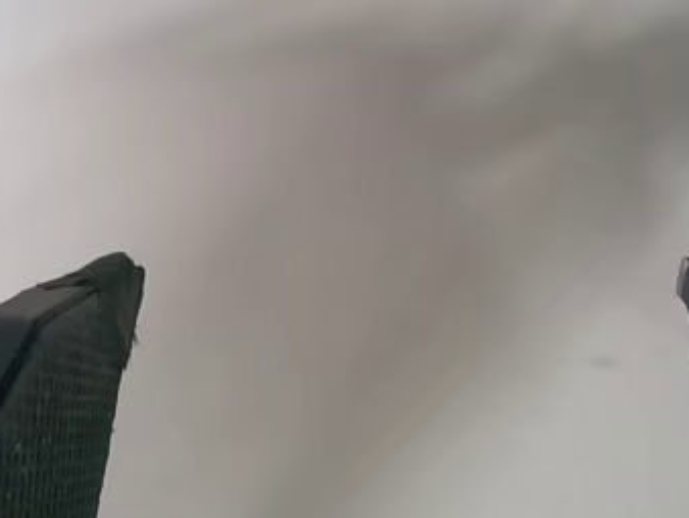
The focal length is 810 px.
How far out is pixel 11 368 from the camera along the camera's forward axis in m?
0.07

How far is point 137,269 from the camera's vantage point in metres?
0.11

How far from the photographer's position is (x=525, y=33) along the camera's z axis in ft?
0.91

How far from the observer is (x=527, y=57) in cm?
27.2

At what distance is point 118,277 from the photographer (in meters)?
0.10

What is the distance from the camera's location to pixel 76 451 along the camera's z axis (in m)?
0.08

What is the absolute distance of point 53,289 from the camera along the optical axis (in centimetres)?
8.7
